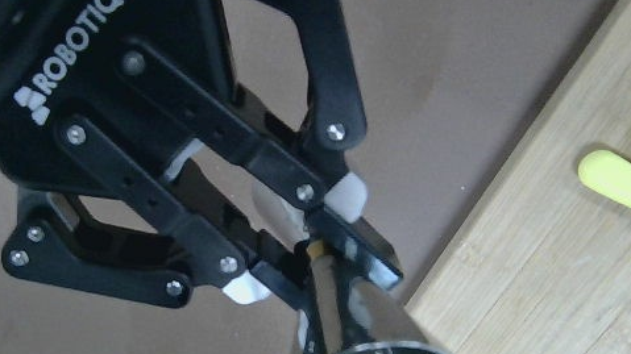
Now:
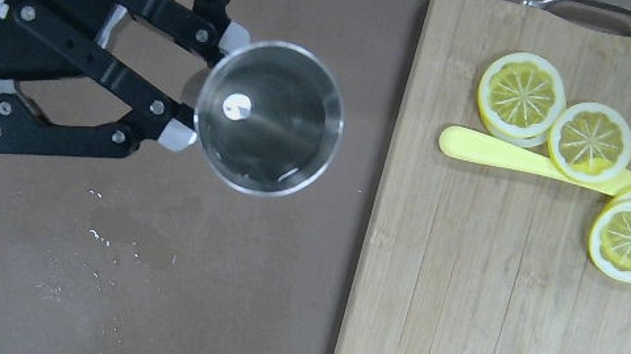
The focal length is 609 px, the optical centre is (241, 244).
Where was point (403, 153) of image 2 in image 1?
[530, 165]
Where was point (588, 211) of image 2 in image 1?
out of view
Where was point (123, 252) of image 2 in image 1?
hidden
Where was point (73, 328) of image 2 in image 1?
hidden
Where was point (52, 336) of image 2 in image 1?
hidden
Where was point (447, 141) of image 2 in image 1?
[588, 166]
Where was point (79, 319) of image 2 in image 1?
hidden
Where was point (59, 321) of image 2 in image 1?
hidden
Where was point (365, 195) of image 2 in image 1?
[467, 194]
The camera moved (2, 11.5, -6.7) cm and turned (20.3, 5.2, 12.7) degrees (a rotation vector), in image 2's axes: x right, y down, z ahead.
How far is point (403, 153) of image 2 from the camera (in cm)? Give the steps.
Same point in image 1: (530, 165)
Lens distortion: small
Without the rotation = (530, 165) rotated by (-20.3, -5.2, -12.7) degrees = (465, 326)
Parallax in y = 326 - 153 = 173 px
Pixels from centre = 326 - 244 = 82 px
Depth = (focal length * move down - pixels from centre * move ahead) / parallax = (609 * 11.5 - 82 * (-6.7)) / 173 = (7003.5 - (-549.4)) / 173 = 7552.9 / 173 = 43.7 cm
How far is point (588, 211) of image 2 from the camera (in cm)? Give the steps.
Same point in image 1: out of view, so can't triangulate
Estimated depth ≈ 43.1 cm
